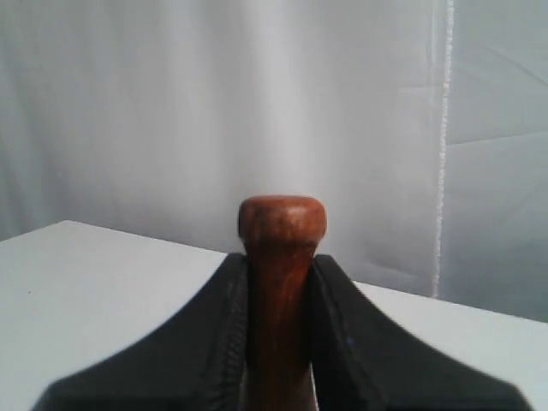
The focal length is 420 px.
Input: At what distance from the camera does the grey cloth backdrop near column 258, row 103 appear?
Output: I'd estimate 23.5 in.
Input: the dark reddish pestle near column 282, row 282 further from lens than the spot at column 433, row 204
Answer yes or no.
Output: No.
Input: hey which is further back, the spot at column 153, row 185 or the spot at column 22, row 317
Output: I'd go with the spot at column 153, row 185.
Input: Depth to the spot at column 434, row 277, please.
Output: It's 20.9 in away.
Input: Figure out whether the spot at column 78, row 172 or the spot at column 181, row 333 is nearer the camera.
Output: The spot at column 181, row 333 is closer.
